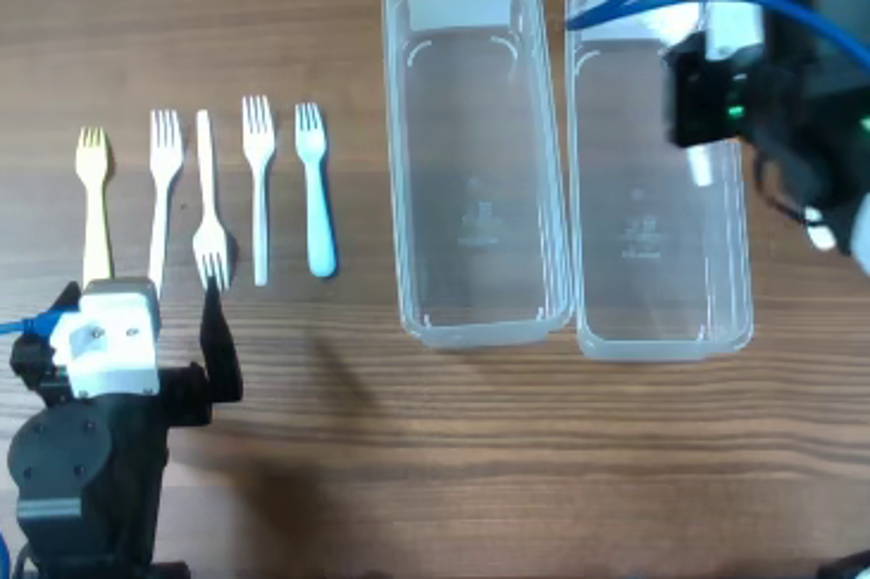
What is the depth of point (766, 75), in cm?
65.4
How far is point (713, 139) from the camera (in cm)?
71.7
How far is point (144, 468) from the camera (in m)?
0.678
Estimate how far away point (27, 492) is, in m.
0.579
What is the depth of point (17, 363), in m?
0.714
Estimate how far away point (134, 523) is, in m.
0.652
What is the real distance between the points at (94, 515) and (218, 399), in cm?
17.5
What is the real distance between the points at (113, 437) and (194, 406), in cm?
12.8
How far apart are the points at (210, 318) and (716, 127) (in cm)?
36.2
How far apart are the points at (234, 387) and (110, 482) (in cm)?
15.6
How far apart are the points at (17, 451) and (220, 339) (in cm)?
15.9
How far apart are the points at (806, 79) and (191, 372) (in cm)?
41.9
